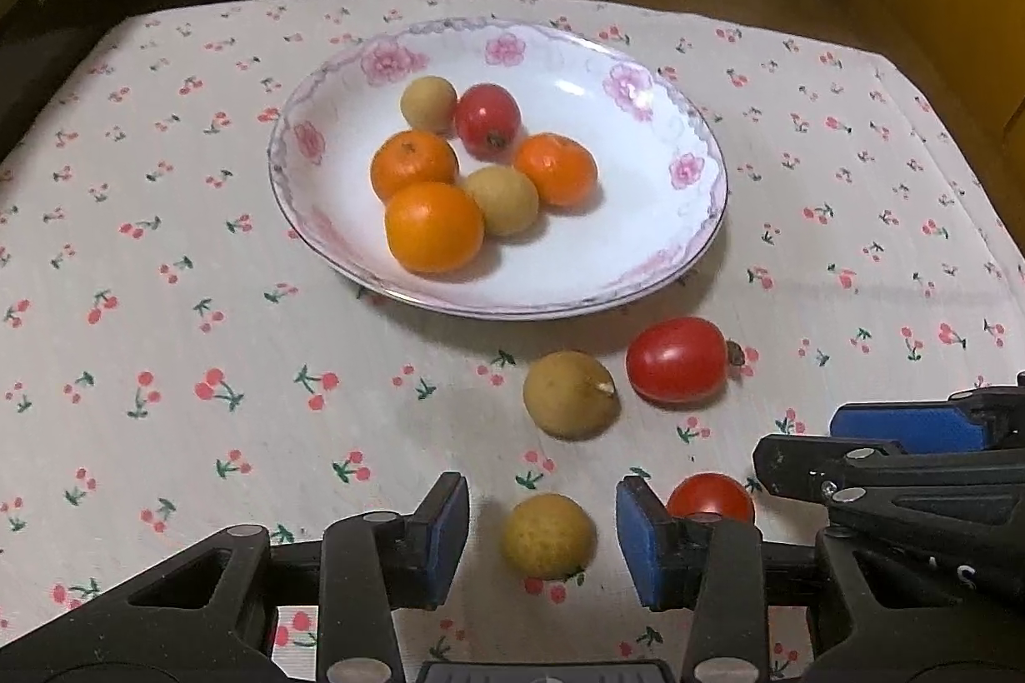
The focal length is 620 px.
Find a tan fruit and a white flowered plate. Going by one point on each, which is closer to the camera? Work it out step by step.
Tan fruit: at (550, 533), depth ≈ 17.5 cm
White flowered plate: at (657, 213), depth ≈ 25.7 cm
Depths: 17.5 < 25.7
Closer to the camera: tan fruit
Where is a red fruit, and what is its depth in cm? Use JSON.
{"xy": [486, 119], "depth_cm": 25.2}
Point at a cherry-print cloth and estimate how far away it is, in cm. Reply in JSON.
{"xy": [133, 367], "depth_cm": 19.4}
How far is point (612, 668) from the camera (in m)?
0.063
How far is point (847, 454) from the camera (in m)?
0.147
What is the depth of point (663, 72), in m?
0.340
